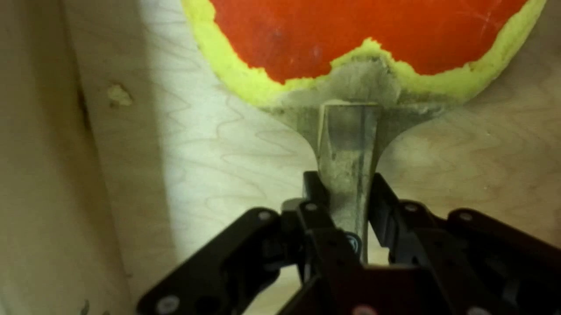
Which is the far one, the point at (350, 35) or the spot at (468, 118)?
I'd go with the spot at (468, 118).
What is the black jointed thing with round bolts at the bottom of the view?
A robotic gripper
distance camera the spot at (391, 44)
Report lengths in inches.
About 4.9 in from the camera.
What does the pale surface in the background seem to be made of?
It seems to be made of light-coloured wood, judging by its grain.
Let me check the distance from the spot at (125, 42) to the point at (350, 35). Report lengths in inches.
Roughly 4.7 in in a straight line.
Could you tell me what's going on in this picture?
A black robotic gripper is at the narrow handle of a flat object with a worn red and yellow face, over a pale wood-grained surface.
